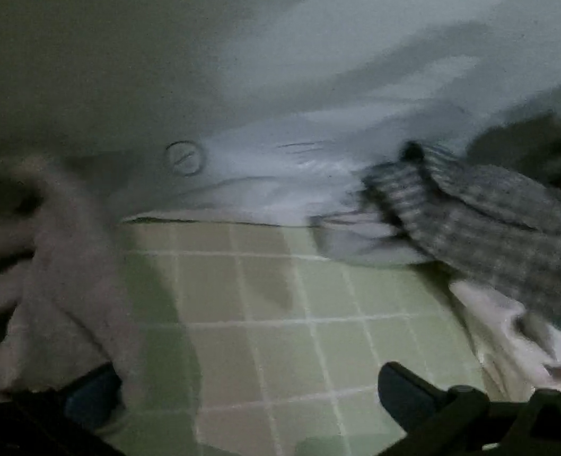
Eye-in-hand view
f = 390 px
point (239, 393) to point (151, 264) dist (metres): 0.085
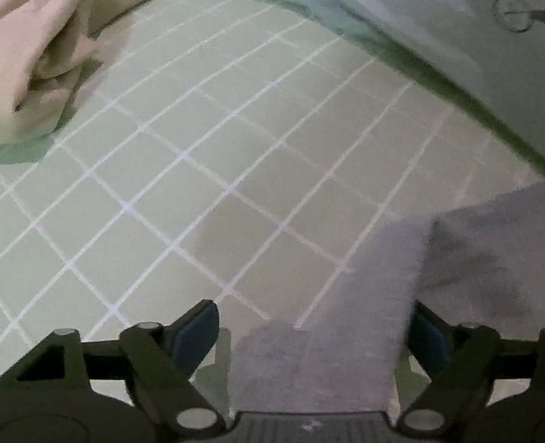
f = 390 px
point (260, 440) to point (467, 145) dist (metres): 0.254
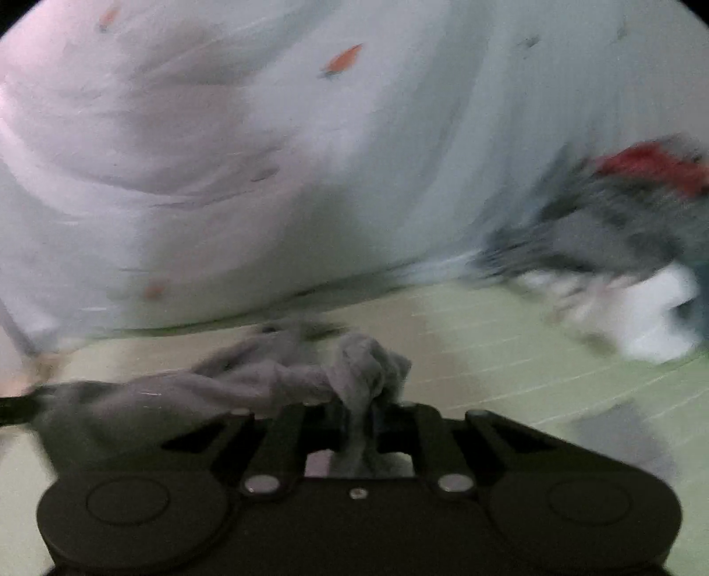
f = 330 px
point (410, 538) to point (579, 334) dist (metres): 0.424
